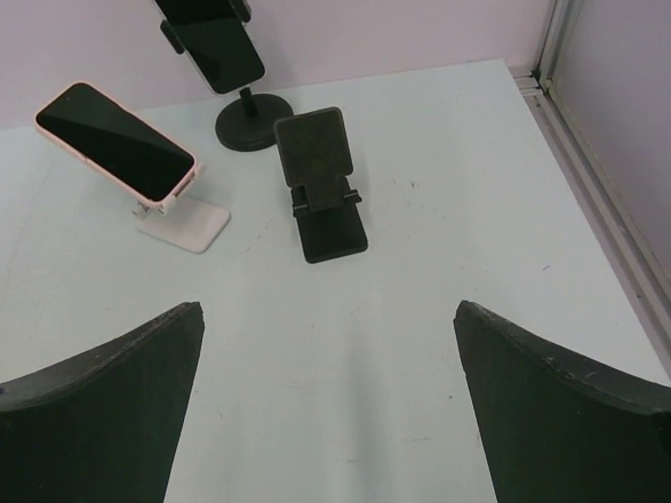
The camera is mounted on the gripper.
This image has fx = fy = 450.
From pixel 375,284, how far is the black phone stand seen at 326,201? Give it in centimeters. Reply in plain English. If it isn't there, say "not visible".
Roughly 9.7 cm in a straight line.
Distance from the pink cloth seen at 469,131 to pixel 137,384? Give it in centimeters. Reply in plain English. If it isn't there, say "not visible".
not visible
